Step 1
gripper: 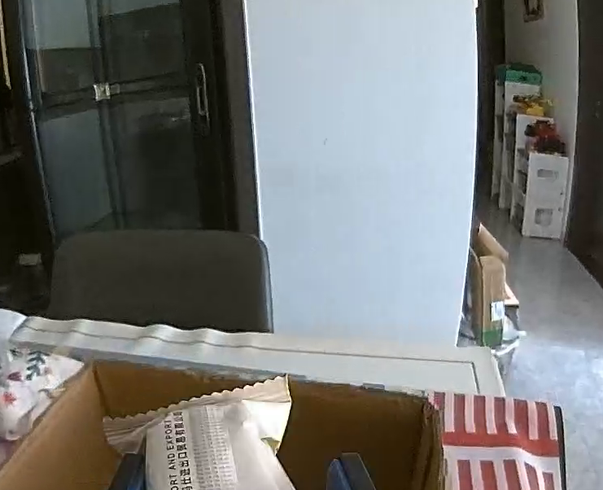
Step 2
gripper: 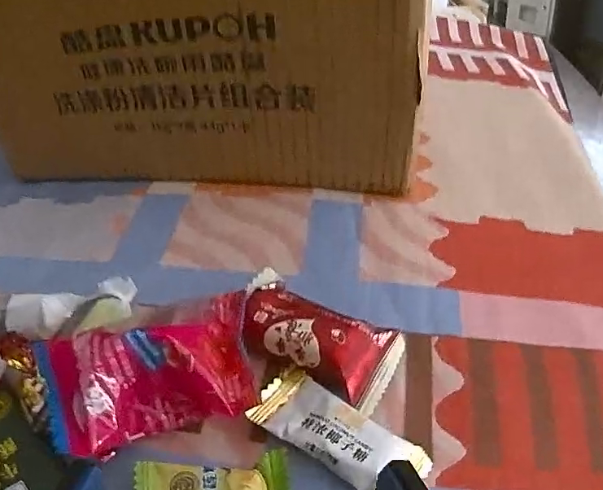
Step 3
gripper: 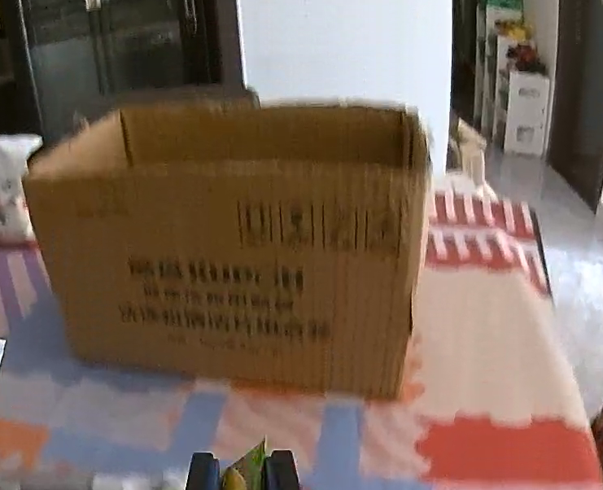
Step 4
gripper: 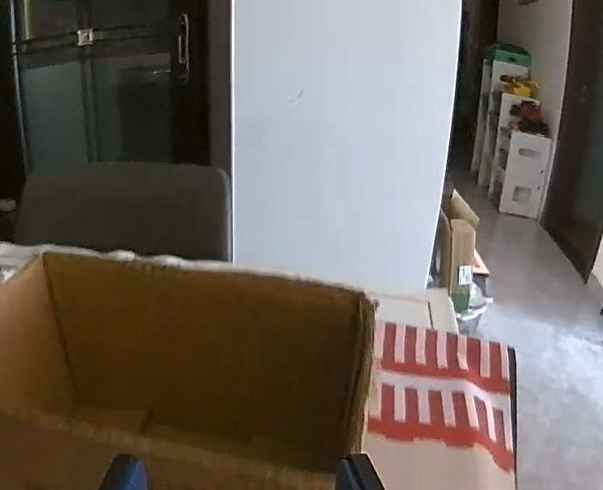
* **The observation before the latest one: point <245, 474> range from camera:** 11.7cm
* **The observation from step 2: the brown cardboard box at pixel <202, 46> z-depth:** 20.6cm
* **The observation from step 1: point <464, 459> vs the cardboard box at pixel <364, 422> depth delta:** 13.7cm
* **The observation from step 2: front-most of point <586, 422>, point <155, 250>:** point <586, 422>
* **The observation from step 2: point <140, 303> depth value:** 19.8cm
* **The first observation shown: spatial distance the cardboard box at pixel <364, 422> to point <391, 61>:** 113.4cm
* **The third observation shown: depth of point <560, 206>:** 258.9cm
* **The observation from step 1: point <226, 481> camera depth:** 9.8cm
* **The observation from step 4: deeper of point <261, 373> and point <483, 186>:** point <483, 186>
